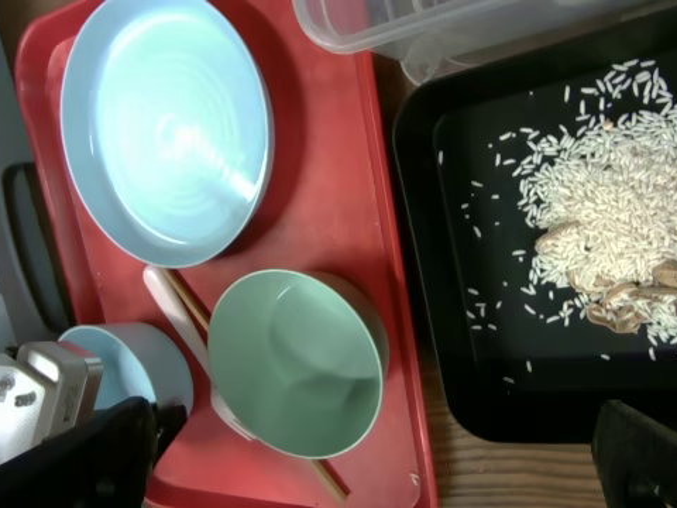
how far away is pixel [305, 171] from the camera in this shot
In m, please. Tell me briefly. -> The distance between the lens and pixel [305, 171] is 0.297 meters.
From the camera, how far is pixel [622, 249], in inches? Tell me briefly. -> Looking through the camera, pixel [622, 249] is about 8.5 inches away.
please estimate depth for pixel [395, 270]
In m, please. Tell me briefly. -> Pixel [395, 270] appears at a camera distance of 0.266 meters.
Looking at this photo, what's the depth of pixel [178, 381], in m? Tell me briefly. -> The estimated depth of pixel [178, 381] from the camera is 0.358 meters.
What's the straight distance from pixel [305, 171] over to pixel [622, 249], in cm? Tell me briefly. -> The estimated distance from pixel [622, 249] to pixel [305, 171] is 18.8 centimeters.
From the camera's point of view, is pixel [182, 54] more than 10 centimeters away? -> yes
